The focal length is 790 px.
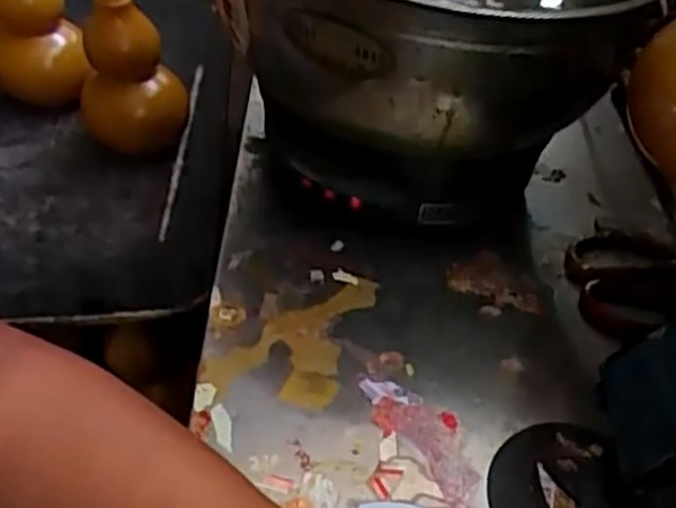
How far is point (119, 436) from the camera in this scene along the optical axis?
0.969ft

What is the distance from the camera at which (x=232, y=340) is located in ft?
1.63

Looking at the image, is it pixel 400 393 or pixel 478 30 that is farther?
pixel 400 393

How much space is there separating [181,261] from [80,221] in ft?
0.35

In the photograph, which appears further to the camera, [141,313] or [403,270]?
[141,313]

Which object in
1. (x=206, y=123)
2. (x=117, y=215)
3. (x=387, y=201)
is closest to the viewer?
(x=387, y=201)

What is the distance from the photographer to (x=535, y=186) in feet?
2.20

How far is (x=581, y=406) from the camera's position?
0.46m

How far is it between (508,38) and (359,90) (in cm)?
10.1

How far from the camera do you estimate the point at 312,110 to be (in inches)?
20.47

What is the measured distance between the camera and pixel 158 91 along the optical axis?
0.80m

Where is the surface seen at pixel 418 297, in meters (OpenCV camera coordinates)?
(0.057, 0.031, 0.549)

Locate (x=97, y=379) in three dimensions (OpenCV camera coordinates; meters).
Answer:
(-0.094, 0.050, 0.323)

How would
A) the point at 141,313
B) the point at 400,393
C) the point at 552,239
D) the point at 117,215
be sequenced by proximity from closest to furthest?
the point at 400,393
the point at 552,239
the point at 141,313
the point at 117,215

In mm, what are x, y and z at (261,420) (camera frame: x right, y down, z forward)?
(-43, 95, 450)

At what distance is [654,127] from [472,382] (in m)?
0.18

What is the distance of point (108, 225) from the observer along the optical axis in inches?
29.75

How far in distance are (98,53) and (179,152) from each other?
0.11 m

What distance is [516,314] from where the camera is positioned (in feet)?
1.74

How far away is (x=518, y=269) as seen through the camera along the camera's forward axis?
0.55 metres

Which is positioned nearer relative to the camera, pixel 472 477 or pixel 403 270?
pixel 472 477

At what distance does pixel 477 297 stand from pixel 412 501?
0.17m

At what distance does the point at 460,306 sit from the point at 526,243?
0.08 meters
